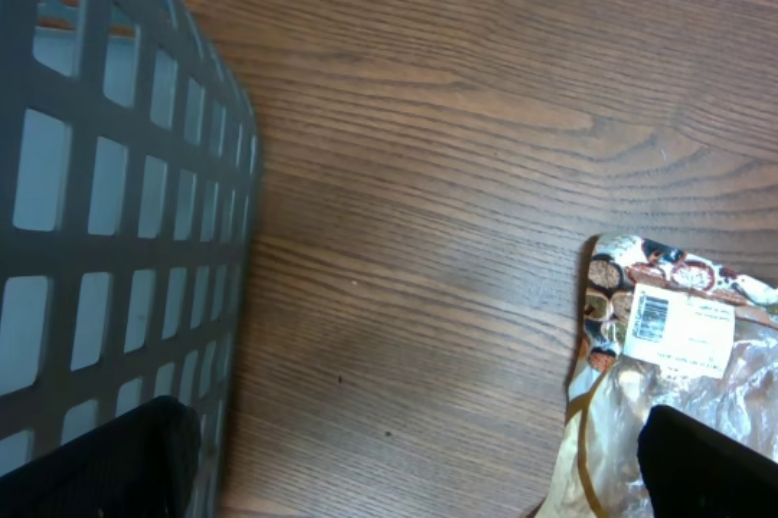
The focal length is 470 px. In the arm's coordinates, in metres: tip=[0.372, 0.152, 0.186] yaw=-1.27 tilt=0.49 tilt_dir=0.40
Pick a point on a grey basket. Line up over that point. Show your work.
Grey basket: at (105, 160)
Spot straight below the gripper: (428, 324)
Error right in the picture ≈ -0.088 m
Error up in the picture ≈ 0.063 m
Picture right, in the arm's axes = (cos(yaw), sin(yaw)) = (cos(-1.27), sin(-1.27)) = (0.296, -0.955)
Picture up, in the arm's axes = (-sin(yaw), cos(yaw)) = (0.955, 0.296)
Move = error right × picture right + error up × picture up = -0.088 × (0.296, -0.955) + 0.063 × (0.955, 0.296) = (0.034, 0.103) m
Goal = tip + move = (0.372, 0.152) + (0.034, 0.103) = (0.406, 0.255) m
Length of the move = √(0.034² + 0.103²) = 0.108 m
Already lined up (within 0.02 m)? 0.108 ≥ 0.02, so no
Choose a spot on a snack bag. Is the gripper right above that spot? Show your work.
Snack bag: at (734, 350)
Spot straight below the gripper: (428, 324)
Error right in the picture ≈ 0.160 m
Error up in the picture ≈ -0.008 m
Picture right, in the arm's axes = (cos(yaw), sin(yaw)) = (cos(-1.27), sin(-1.27)) = (0.296, -0.955)
Picture up, in the arm's axes = (-sin(yaw), cos(yaw)) = (0.955, 0.296)
Move = error right × picture right + error up × picture up = 0.160 × (0.296, -0.955) + (-0.008) × (0.955, 0.296) = (0.040, -0.155) m
Goal = tip + move = (0.372, 0.152) + (0.040, -0.155) = (0.412, -0.003) m
Length of the move = √(0.040² + (-0.155)²) = 0.160 m
Lined up (within 0.02 m)? 0.160 ≥ 0.02, so no
